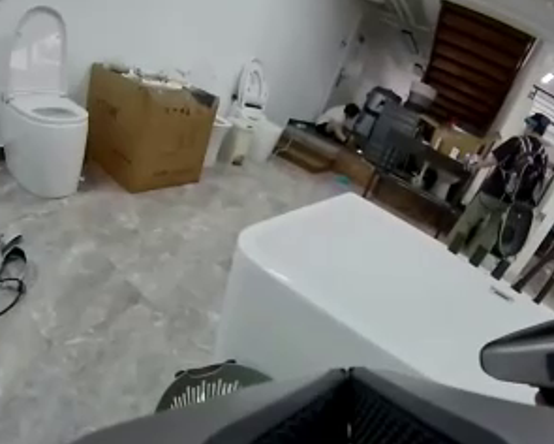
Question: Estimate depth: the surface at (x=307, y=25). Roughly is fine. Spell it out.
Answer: ten feet

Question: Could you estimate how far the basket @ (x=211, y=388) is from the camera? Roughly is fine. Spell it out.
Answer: two feet

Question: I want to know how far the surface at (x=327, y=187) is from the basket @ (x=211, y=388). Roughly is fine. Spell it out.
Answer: nine feet

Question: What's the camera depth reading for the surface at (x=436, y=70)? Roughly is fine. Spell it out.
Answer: twelve feet

